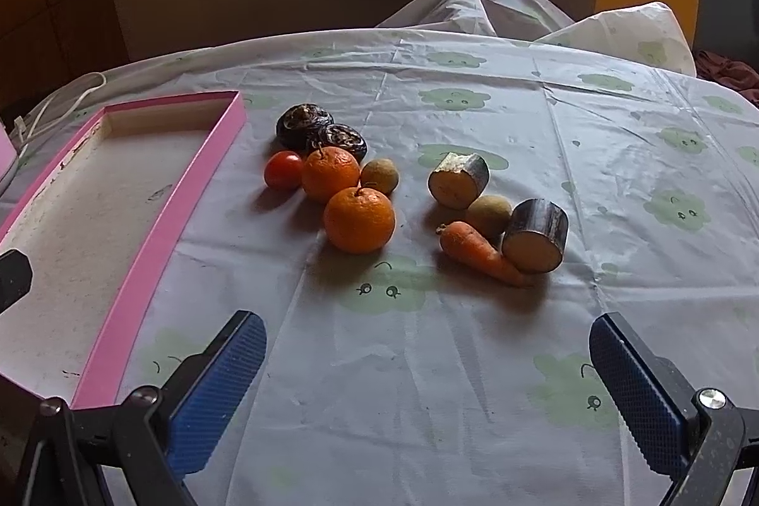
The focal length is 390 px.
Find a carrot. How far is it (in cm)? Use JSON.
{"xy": [463, 244], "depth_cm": 21.1}
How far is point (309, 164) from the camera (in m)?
0.240
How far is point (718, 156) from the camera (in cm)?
30.9
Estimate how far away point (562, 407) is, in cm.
15.3
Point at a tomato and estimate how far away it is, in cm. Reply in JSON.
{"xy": [284, 167], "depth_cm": 25.6}
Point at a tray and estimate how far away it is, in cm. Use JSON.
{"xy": [98, 225], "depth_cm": 22.3}
